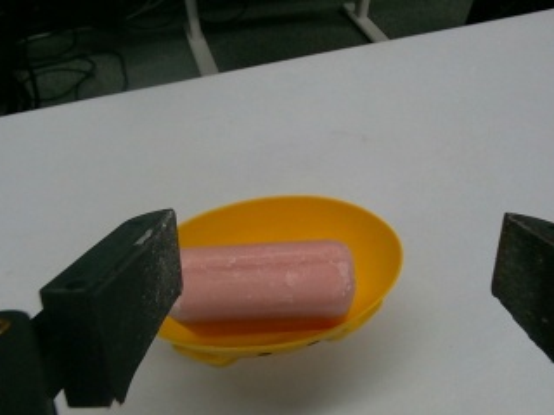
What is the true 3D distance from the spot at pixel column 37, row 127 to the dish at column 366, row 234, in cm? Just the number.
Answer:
27.8
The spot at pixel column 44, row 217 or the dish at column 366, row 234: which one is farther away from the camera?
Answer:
spot at pixel column 44, row 217
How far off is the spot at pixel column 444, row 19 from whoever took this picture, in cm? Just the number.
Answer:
171.2
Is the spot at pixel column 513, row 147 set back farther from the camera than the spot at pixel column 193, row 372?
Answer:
Yes.
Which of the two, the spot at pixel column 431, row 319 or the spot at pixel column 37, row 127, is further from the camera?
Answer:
spot at pixel column 37, row 127
